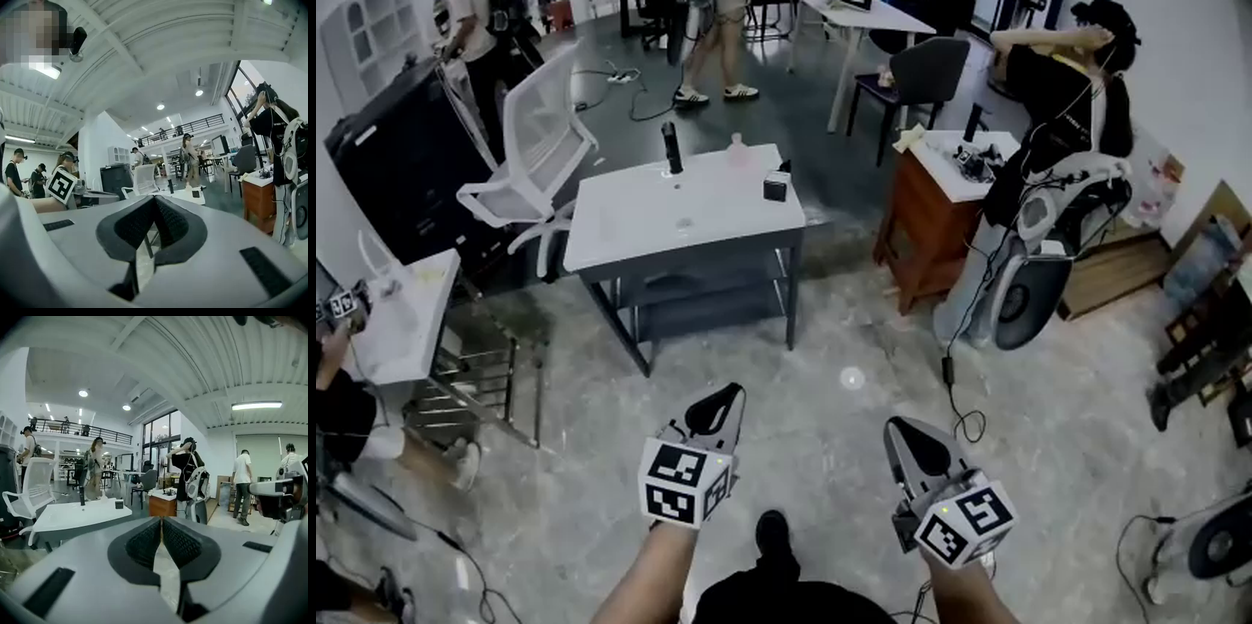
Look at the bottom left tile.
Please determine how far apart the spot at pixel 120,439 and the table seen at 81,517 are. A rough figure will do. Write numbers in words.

twenty-three feet

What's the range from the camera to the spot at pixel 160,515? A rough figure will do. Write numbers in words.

four feet

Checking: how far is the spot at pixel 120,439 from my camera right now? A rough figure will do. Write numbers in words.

twenty-two feet

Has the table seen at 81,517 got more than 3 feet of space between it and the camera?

no

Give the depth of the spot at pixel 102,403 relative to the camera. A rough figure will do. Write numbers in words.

sixteen feet

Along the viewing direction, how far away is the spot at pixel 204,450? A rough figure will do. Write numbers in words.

eleven feet

